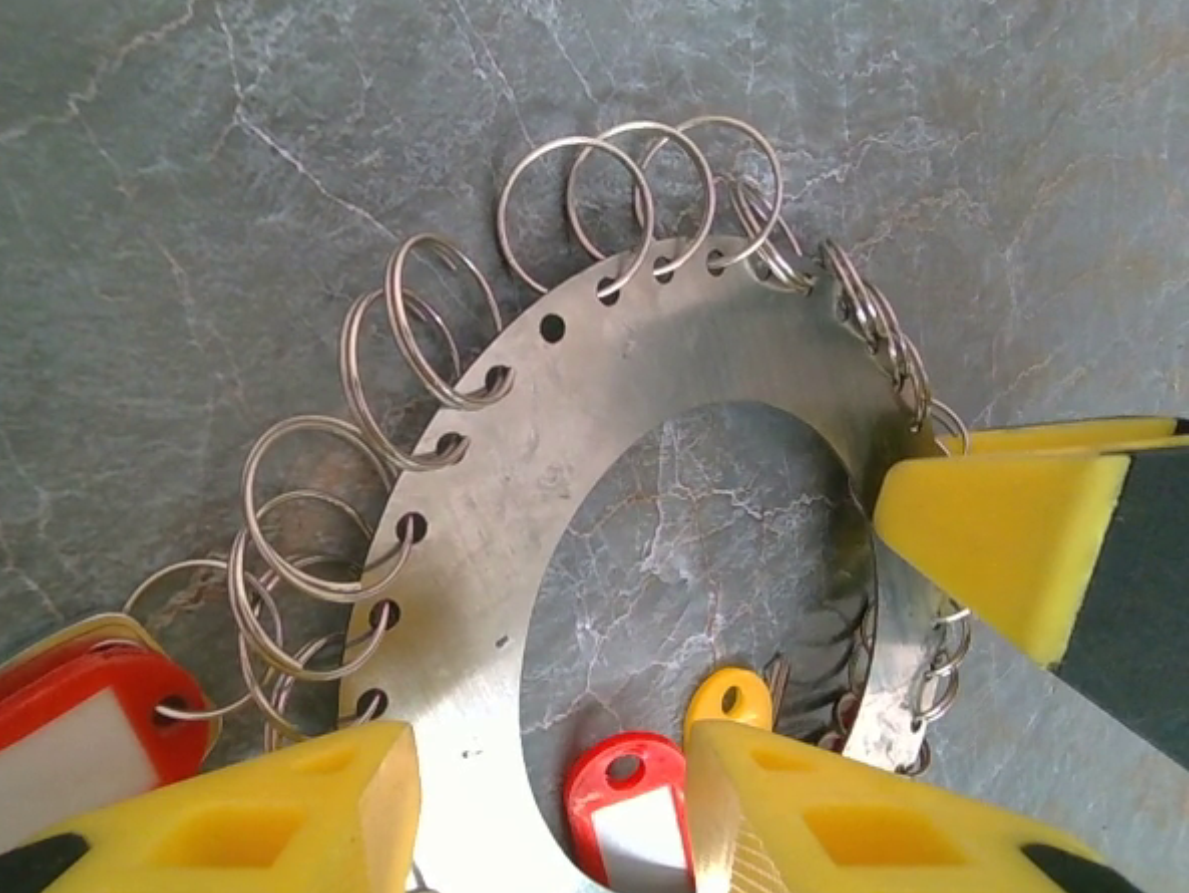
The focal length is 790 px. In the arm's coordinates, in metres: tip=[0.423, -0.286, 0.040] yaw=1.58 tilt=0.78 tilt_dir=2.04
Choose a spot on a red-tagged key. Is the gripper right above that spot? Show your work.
Red-tagged key: pixel (624, 787)
Spot straight below the gripper: (447, 699)
Gap right in the picture: about 0.034 m
Gap up in the picture: about -0.025 m
Picture right, in the arm's axes = (cos(yaw), sin(yaw)) = (cos(1.58), sin(1.58)) = (-0.009, 1.000)
Picture up, in the arm's axes = (-sin(yaw), cos(yaw)) = (-1.000, -0.009)
Move = gap right * picture right + gap up * picture up = 0.034 * (-0.009, 1.000) + (-0.025) * (-1.000, -0.009) = (0.025, 0.034) m
New position = tip + move = (0.423, -0.286) + (0.025, 0.034) = (0.448, -0.252) m
Distance to move = sqrt(0.025^2 + 0.034^2) = 0.042 m
Lined up (within 0.02 m)? 0.042 >= 0.02, so no
